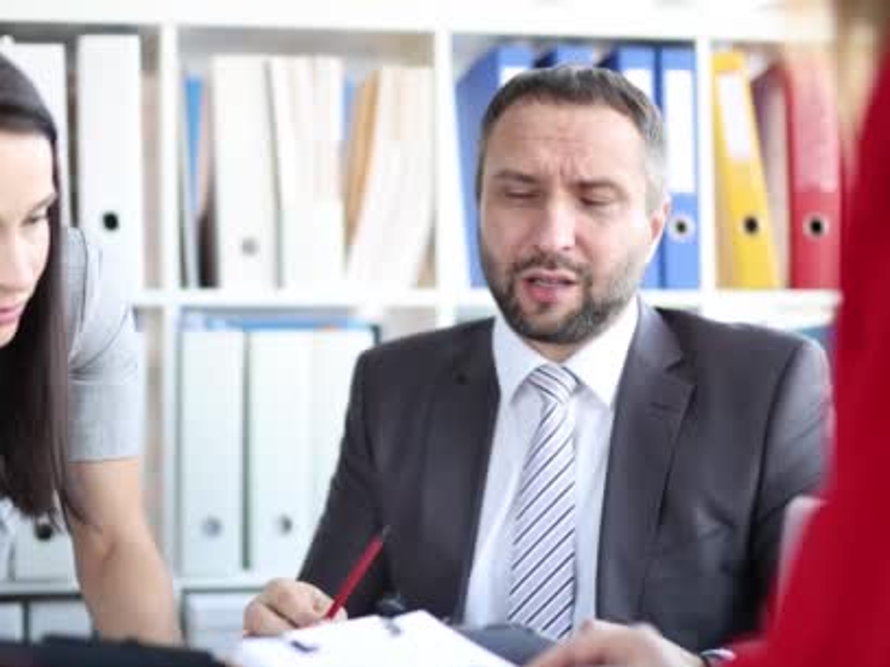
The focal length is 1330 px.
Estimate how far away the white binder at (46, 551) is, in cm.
216.4
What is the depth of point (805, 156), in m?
2.230
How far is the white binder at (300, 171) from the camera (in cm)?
218.8
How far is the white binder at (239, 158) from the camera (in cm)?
218.0
